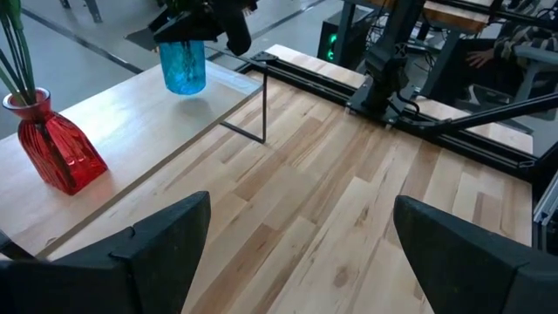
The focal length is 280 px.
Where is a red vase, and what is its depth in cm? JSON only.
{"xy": [64, 157], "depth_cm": 30.1}
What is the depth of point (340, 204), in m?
0.519
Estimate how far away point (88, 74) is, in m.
2.287
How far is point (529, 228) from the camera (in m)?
0.509
